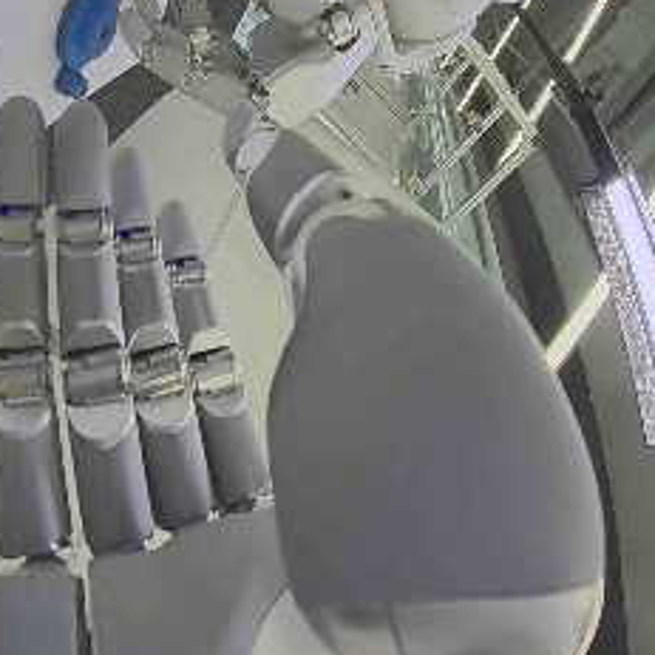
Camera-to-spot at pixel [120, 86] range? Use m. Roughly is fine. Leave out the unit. 0.4
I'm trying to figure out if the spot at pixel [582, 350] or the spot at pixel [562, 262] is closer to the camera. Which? spot at pixel [582, 350]
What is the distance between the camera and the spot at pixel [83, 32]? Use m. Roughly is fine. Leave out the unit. 0.2
